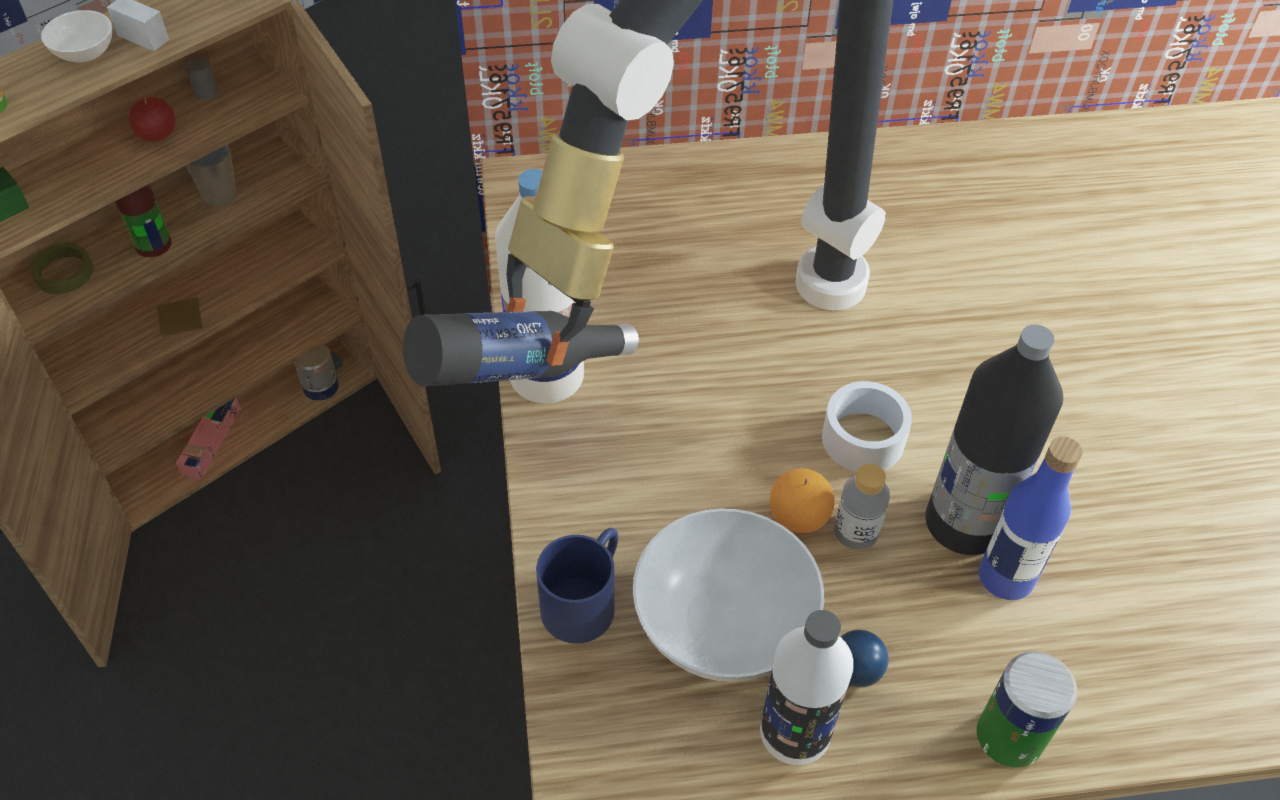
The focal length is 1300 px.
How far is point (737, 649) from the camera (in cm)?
132.4
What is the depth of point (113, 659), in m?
2.35
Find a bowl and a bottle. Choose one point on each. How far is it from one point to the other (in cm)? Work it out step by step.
Bowl: at (725, 592), depth: about 136.4 cm
Bottle: at (995, 441), depth: about 124.4 cm
Gap across the image: about 29.9 cm
Depth gap = 136.4 - 124.4 = 12.0 cm
Total distance = sqrt(gap across the image^2 + depth gap^2) = sqrt(29.9^2 + 12.0^2) = 32.2 cm
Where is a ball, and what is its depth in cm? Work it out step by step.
Location: (866, 657)
Edges: (862, 630), (871, 685)
Apparent size = sqrt((871 - 862)^2 + (685 - 630)^2) = 56 px
Real size: about 5.3 cm
Distance from the camera = focal length * real size / apparent size = 1300 * 5.3 / 56 = 123.0 cm
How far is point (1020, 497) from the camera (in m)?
1.26
